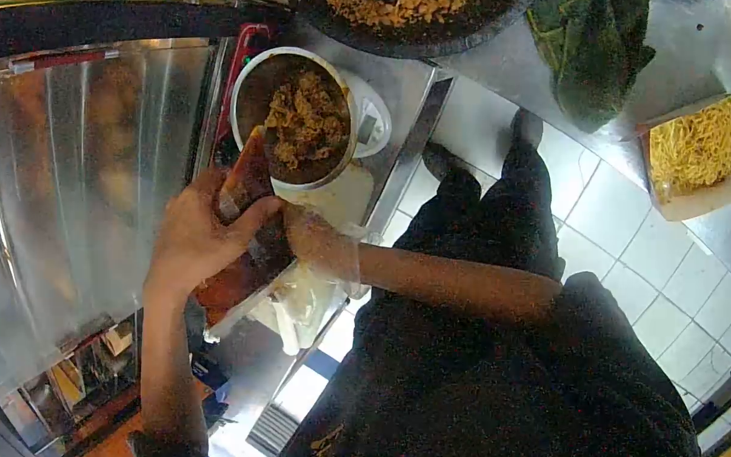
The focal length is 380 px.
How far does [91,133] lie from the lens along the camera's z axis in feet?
1.073

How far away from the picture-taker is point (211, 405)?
0.836 m

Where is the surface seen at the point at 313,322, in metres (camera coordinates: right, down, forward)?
(-0.090, 0.170, 0.657)

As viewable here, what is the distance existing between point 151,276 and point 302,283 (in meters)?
0.358

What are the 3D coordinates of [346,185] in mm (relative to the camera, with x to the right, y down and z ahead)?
(-28, -63, 553)

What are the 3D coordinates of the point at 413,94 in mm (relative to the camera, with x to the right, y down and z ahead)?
(173, -439, 1191)

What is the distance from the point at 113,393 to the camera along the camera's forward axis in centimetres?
63.2

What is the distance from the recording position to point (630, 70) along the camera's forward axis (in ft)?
1.126

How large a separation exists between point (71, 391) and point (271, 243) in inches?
30.27

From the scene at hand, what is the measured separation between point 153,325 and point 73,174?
0.210 meters

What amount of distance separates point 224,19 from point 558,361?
0.508m

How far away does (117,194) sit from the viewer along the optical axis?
0.392m

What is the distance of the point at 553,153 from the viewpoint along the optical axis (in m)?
1.143

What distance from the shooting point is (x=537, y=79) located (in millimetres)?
401

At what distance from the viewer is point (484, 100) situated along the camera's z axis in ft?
4.240

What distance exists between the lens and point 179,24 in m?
0.324
